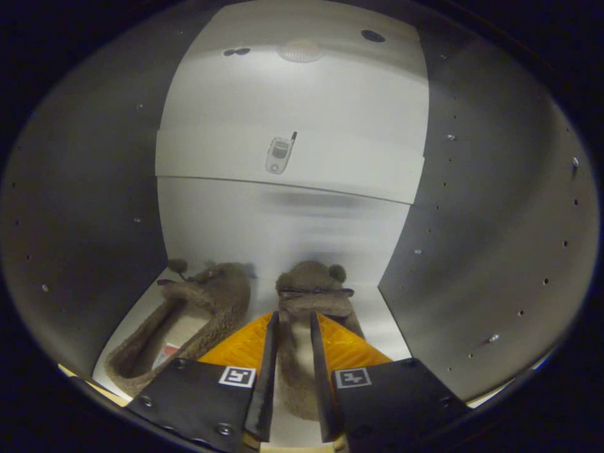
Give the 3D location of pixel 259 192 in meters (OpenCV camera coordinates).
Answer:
(-0.053, -0.048, 0.251)

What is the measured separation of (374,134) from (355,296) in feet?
0.845

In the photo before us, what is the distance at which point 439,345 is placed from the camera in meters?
0.132

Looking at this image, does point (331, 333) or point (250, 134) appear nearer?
point (331, 333)

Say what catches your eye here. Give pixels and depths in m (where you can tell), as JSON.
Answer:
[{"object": "open shoe cabinet", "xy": [85, 207]}, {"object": "white shelf", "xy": [287, 157], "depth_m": 0.234}]

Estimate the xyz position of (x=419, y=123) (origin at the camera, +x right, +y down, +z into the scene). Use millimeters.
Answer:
(157, -161, 212)

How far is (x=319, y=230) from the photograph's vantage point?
27.3 cm

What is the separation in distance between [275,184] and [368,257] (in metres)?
0.176

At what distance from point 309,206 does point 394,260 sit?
150 millimetres

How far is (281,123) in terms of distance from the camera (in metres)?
0.216

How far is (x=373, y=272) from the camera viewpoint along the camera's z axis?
0.990 feet

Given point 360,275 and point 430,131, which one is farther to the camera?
point 360,275

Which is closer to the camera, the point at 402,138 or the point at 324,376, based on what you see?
the point at 324,376

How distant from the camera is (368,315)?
24.5 centimetres

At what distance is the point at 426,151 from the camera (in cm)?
21.6

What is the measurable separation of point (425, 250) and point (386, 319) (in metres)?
0.121

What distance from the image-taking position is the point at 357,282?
31.0cm

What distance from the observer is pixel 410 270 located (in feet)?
0.737
